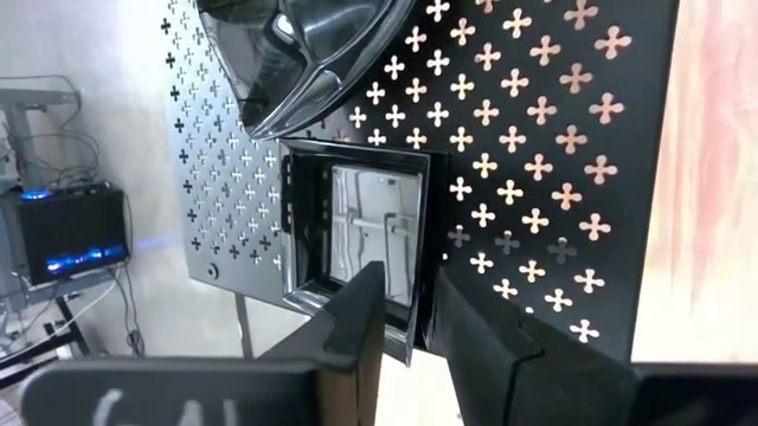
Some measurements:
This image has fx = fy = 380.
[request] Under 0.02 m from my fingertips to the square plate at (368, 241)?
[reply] no
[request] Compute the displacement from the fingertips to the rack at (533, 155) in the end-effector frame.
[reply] 0.034 m to the right, then 0.034 m up, then 0.015 m forward
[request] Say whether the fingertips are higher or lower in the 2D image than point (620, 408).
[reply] higher
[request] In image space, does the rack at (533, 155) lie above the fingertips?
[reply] yes
